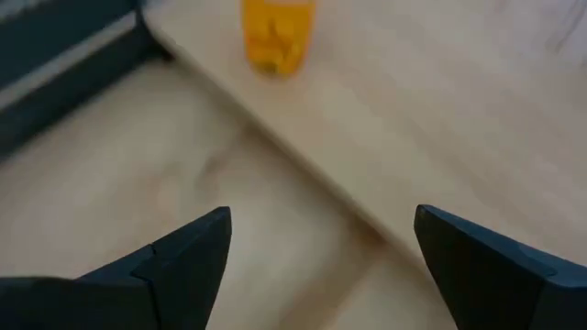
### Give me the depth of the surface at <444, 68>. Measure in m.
The depth is 0.196 meters.

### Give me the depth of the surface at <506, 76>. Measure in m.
The depth is 0.199 meters.

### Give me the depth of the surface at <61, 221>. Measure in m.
The depth is 0.186 meters.

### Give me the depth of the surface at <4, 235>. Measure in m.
The depth is 0.180 meters.

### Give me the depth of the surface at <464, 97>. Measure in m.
The depth is 0.190 meters.

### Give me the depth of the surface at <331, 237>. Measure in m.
The depth is 0.199 meters.

